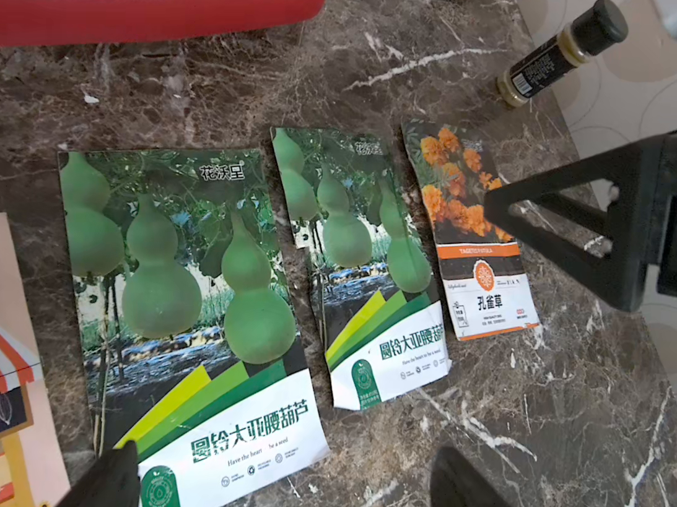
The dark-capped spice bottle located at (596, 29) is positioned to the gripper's right.
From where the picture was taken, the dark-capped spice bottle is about 36.3 centimetres away.
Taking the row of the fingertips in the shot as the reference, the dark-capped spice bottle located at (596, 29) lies above it.
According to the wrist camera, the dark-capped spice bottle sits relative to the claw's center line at 7.6 centimetres up.
